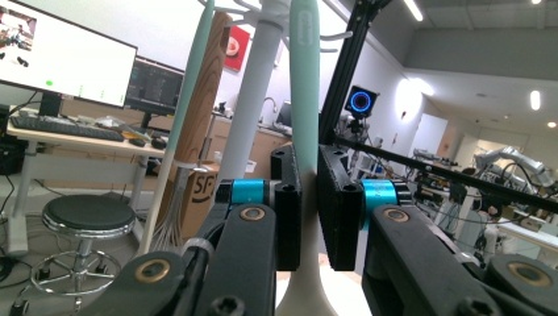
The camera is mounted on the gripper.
What's the distance from my viewpoint to the surface at (x=466, y=159) (m)? Use a full sentence.
Looking through the camera, the surface at (x=466, y=159) is about 5.76 m away.

Give the depth of the surface at (x=271, y=116) relative to the camera. [m] Use a full sentence.
The surface at (x=271, y=116) lies at roughly 3.78 m from the camera.

Give me the depth of the surface at (x=153, y=177). [m] Use a full sentence.
The distance from the camera to the surface at (x=153, y=177) is 2.63 m.

So is the surface at (x=519, y=116) further from the camera than 4 m, would you say? (yes/no)
Yes.

Range to the white rack pole at pixel (x=253, y=92) (m)? Use a full sentence.
The depth at the white rack pole at pixel (x=253, y=92) is 0.20 m.

Which is closer to the camera if you compare the mint-green utensil handle at pixel (x=304, y=79) and the surface at (x=477, y=32)? Use a full sentence.
For the mint-green utensil handle at pixel (x=304, y=79) versus the surface at (x=477, y=32), closer to the camera is the mint-green utensil handle at pixel (x=304, y=79).

